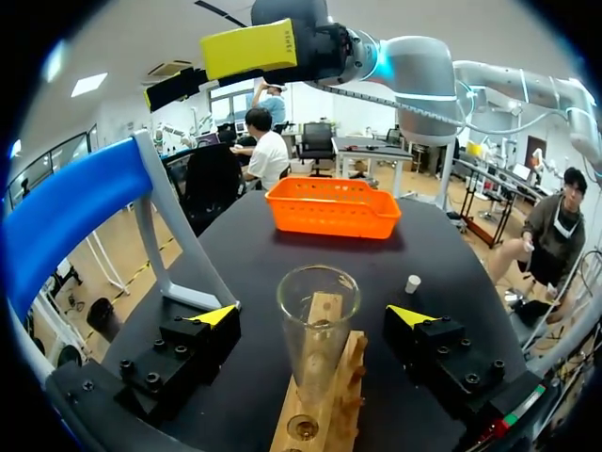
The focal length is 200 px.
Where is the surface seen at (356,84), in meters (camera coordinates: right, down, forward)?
(1.134, -3.690, 3.758)

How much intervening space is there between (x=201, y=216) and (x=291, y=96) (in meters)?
4.567

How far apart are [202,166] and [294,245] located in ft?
2.704

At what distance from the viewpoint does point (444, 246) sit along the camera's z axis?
399mm

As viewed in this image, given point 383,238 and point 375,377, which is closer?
point 375,377

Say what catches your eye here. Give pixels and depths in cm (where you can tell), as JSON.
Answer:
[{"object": "rack", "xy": [329, 414]}, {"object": "test tube", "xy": [317, 344]}, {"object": "basket", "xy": [331, 208], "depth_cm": 39.7}, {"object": "stopper", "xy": [413, 283], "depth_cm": 28.2}]

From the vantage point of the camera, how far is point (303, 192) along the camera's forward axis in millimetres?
542

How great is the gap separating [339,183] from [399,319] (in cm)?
46.4

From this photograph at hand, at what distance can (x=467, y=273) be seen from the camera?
317mm

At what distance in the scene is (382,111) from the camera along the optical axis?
158.67 inches

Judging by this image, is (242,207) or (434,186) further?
(434,186)

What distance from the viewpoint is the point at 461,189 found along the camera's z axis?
10.511ft

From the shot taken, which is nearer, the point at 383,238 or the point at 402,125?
the point at 402,125

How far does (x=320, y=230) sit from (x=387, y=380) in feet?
1.080

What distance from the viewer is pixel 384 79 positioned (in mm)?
221

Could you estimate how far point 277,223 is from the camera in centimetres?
45.8

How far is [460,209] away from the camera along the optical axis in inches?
93.18

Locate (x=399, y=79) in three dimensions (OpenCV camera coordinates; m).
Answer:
(0.124, -0.218, 0.195)
